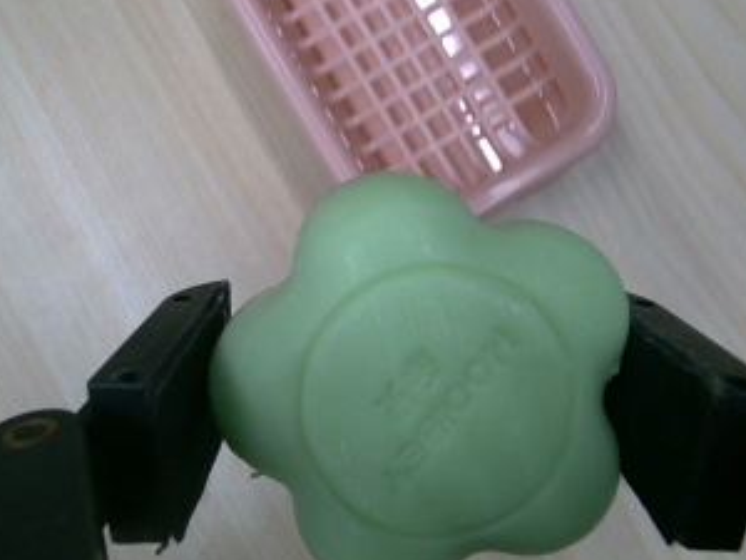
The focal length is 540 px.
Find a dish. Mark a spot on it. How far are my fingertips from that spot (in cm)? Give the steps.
Where the fingertips would meet: at (392, 307), depth ≈ 11.2 cm
Dish: at (421, 70), depth ≈ 17.2 cm
Forward = object depth − fingertip depth = 17.2 − 11.2 = 6.0 cm
Right of the fingertips ≈ 1.4 cm
Down from the fingertips ≈ -7.2 cm
Distance = √(forward² + right² + down²) = √(6.0² + 1.4² + (-7.2)²) = 9.5 cm
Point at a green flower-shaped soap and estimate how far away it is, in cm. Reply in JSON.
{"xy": [421, 384], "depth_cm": 7.0}
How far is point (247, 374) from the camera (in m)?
0.07
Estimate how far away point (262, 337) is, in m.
0.07
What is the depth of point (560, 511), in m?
0.07
